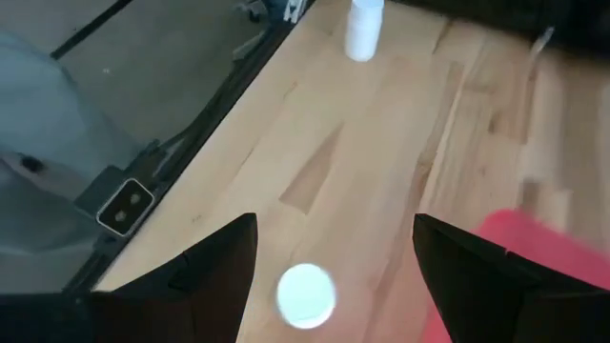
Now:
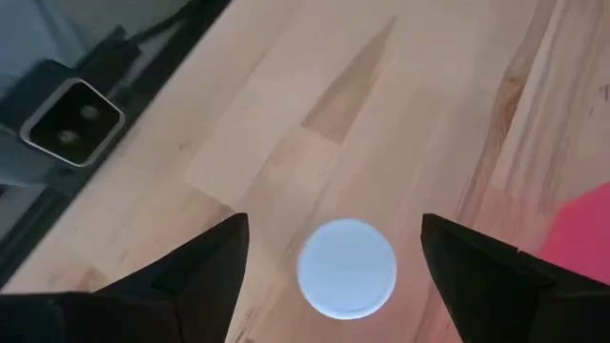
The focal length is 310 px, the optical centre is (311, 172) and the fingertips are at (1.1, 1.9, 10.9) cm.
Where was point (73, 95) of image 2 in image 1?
[127, 188]
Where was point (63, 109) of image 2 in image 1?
[120, 198]
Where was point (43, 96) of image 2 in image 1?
[110, 191]
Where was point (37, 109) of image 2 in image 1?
[106, 199]
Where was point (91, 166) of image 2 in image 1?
[129, 235]
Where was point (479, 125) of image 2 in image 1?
[401, 197]
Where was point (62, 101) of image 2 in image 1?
[120, 193]
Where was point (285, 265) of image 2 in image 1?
[270, 299]
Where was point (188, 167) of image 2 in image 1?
[198, 232]
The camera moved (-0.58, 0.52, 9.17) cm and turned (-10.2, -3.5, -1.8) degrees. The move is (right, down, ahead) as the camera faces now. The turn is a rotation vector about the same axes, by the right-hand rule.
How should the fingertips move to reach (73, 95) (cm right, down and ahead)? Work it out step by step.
Match in image 1: (127, 188)
Lens distortion: small
With the camera's turn undone = (127, 188) rotated by (10.2, 3.5, 1.8) degrees = (151, 128)
Disparity in x = 151 - 73 = 78 px
Pixels from centre = 151 - 311 = -160 px
Depth = (focal length * move right - pixels from centre * move ahead) / disparity = (310 * (-0.58) - (-160) * 9.17) / 78 = (-179.8 - (-1467.2)) / 78 = 1287.4 / 78 = 16.5 cm
Right of the camera ~ -12.9 cm
Down from the camera ~ -4.2 cm
From the fingertips = (right, down, depth) - fingertips = (-12.9, -4.2, 16.5) - (1.1, 1.9, 10.9) = (-14.0, -6.1, 5.6) cm
If I closed now, would that point be between the fingertips? no
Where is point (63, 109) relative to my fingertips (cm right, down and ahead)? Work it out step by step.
Match in image 1: (120, 198)
Lens distortion: small
With the camera's turn undone = (120, 198) rotated by (10.2, 3.5, 1.8) degrees = (145, 137)
Disparity in x = 145 - 63 = 82 px
Pixels from centre = 145 - 311 = -166 px
Depth = (focal length * move right - pixels from centre * move ahead) / disparity = (310 * (-0.58) - (-166) * 9.17) / 82 = (-179.8 - (-1522.22)) / 82 = 1342.42 / 82 = 16.4 cm
Right of the camera ~ -13.4 cm
Down from the camera ~ -3.4 cm
From the fingertips = (right, down, depth) - fingertips = (-13.4, -3.4, 16.4) - (1.1, 1.9, 10.9) = (-14.5, -5.3, 5.5) cm
If I closed now, would that point be between the fingertips? no
